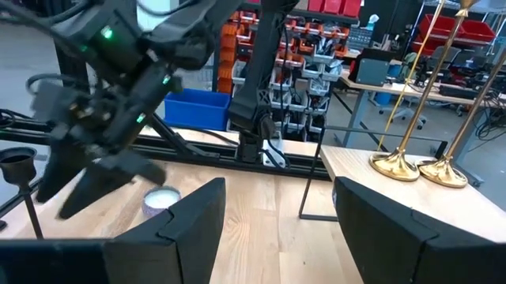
**Question:** I'm aiming for the black candlestick at [16, 157]: left or right from here?
**Answer:** Left

**Question:** In the direction the fingers point, how far is the black candlestick at [16, 157] ahead of the jaws? No need to be exact.
**Answer:** 13 centimeters

